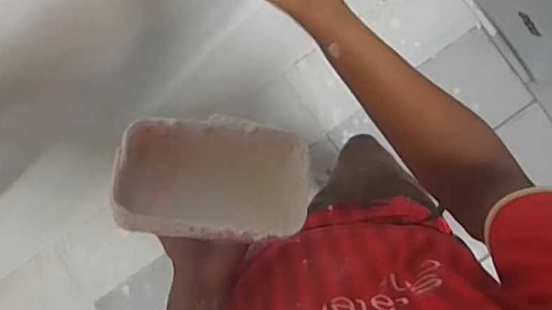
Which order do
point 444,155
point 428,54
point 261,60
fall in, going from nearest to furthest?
point 444,155 < point 261,60 < point 428,54

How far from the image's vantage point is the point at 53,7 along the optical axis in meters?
0.562

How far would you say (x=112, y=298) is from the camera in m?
1.552

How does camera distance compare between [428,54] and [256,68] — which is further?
[428,54]

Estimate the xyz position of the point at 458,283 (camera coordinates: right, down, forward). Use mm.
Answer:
(122, 86, 355)

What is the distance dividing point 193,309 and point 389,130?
26.1 cm

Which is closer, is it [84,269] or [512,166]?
[512,166]

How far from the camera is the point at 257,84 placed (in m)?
1.523

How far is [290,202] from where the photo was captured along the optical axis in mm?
537

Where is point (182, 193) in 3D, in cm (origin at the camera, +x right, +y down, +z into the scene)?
(-9.8, 4.0, 55.9)

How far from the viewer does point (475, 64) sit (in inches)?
64.95

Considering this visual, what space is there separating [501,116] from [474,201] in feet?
4.472

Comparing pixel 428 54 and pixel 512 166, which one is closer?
pixel 512 166

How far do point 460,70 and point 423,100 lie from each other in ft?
4.341

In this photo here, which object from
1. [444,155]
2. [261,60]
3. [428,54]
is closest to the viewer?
[444,155]

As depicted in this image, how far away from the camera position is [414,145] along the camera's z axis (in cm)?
44.2

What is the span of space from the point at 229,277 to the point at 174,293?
5.7cm

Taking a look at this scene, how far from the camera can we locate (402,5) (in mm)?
1638

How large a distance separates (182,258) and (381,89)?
261 mm

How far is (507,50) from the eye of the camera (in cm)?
161.2

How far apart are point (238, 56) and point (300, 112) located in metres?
0.241

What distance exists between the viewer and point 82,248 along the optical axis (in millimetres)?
1608

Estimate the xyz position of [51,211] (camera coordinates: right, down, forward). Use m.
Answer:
(-0.664, 0.166, 1.573)
